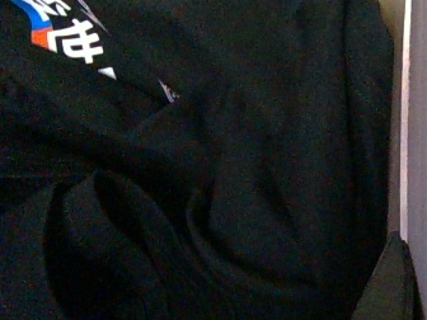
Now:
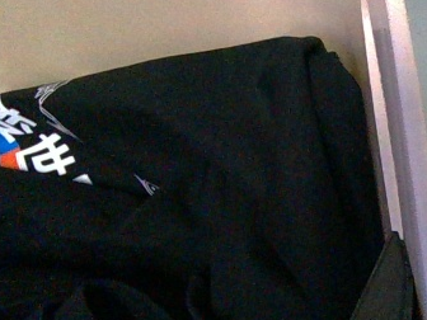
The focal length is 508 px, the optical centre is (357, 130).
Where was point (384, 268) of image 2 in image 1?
on the gripper
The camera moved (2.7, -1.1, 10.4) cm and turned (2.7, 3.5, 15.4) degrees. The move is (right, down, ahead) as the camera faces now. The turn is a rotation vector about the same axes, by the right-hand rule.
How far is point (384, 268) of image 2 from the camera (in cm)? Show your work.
Same point in image 1: it moves with the camera, so can't triangulate
Depth by eye ≈ 8.4 cm
